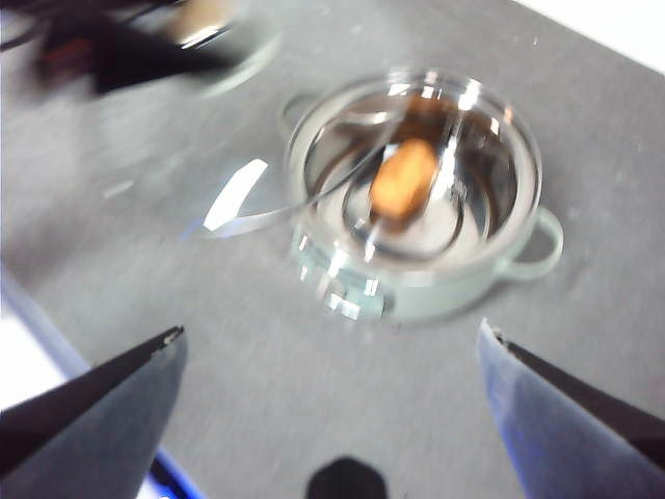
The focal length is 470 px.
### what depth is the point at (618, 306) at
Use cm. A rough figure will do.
51cm

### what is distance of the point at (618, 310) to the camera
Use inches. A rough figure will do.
20in

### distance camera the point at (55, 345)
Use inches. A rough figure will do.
20in

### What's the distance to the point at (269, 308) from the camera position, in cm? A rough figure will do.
52cm

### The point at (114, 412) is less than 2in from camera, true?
No

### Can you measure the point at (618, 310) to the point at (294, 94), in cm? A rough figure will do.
48cm

